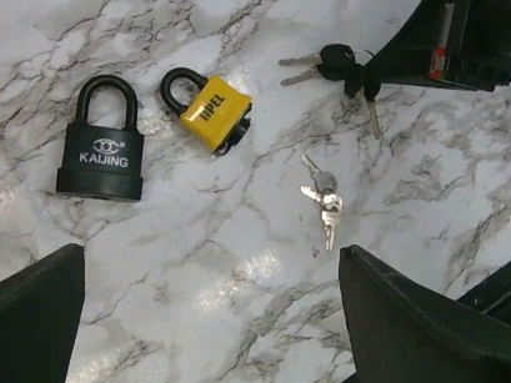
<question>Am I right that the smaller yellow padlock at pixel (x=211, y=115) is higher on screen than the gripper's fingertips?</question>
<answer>yes</answer>
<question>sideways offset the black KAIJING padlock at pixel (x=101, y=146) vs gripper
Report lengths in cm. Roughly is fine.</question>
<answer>8 centimeters left</answer>
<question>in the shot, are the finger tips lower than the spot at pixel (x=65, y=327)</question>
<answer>no</answer>
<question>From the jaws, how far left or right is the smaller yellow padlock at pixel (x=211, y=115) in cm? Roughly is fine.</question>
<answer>1 centimeter left</answer>
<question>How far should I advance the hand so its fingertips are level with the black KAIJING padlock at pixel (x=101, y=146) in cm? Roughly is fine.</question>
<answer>approximately 15 centimeters</answer>
